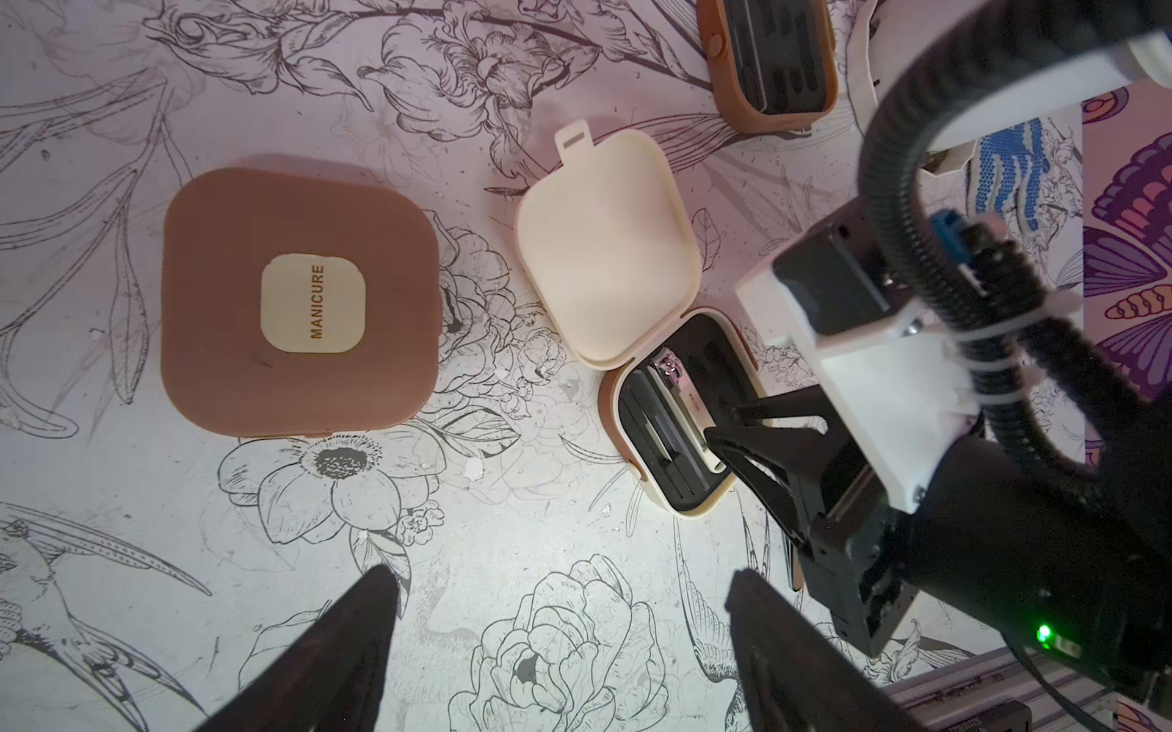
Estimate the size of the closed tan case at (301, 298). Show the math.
Real size ≈ 10.7 cm
Opposite edges: (300, 434), (303, 178)
Size in pixels = sqrt((303 - 300)^2 + (434 - 178)^2) = 256 px
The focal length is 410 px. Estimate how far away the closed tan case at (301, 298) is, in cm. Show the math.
Depth = focal length * real size / size in pixels = 410 * 10.7 / 256 = 17.1 cm
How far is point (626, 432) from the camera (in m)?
0.252
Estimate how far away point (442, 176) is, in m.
0.231
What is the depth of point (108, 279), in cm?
18.1
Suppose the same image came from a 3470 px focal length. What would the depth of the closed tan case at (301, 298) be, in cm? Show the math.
Depth = focal length * real size / size in pixels = 3470 * 10.7 / 256 = 145.0 cm
